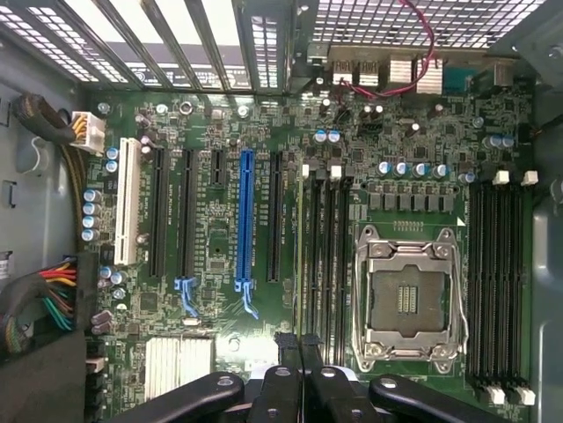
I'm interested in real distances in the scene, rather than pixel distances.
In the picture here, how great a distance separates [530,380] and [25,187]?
354 mm

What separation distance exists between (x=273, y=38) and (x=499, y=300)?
0.229 metres

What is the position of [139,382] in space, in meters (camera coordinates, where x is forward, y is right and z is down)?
(0.242, -0.100, 0.117)

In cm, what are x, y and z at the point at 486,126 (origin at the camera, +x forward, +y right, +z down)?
(25.2, 15.1, -6.5)

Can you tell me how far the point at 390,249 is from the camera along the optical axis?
24.4cm

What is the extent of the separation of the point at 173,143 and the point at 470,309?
24.2 centimetres

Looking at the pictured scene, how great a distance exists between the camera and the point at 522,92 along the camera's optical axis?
253 mm

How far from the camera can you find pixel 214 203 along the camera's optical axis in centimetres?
24.7

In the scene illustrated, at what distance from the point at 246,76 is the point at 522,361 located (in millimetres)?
275

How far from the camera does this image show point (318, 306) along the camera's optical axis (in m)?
0.244

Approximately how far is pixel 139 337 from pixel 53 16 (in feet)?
0.647

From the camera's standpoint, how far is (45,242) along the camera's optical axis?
216 mm

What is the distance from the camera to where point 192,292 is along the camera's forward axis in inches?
9.61

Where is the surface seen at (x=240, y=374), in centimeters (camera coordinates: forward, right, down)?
(24.3, -2.8, 11.2)

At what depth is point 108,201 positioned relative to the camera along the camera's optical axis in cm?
24.5

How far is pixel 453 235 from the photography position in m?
0.248

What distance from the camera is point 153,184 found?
245mm

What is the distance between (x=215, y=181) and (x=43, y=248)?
11.5 cm
